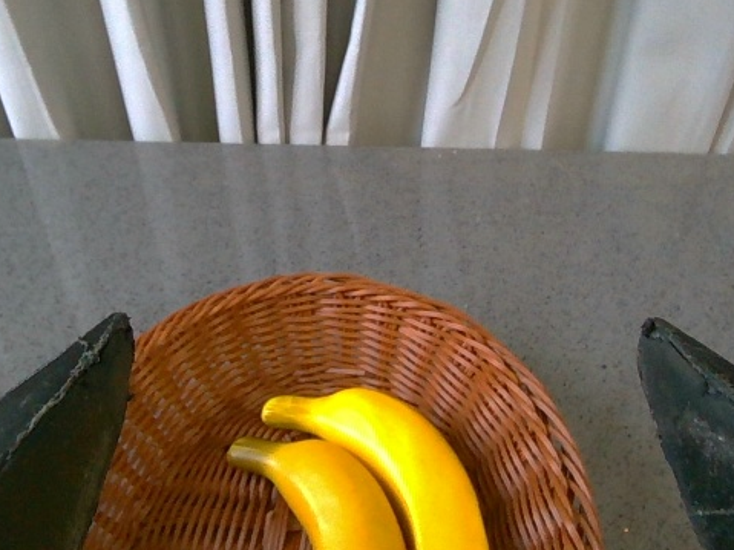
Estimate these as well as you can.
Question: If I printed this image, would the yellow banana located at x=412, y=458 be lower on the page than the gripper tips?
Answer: yes

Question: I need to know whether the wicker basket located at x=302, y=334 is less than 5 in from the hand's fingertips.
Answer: no

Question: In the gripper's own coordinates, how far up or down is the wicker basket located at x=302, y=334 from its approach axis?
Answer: down 7.2 in

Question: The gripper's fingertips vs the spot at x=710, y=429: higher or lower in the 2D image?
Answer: higher

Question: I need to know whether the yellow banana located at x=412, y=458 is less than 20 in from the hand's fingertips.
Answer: yes

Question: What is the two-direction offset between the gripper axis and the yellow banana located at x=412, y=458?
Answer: right 1.0 in, then down 6.7 in

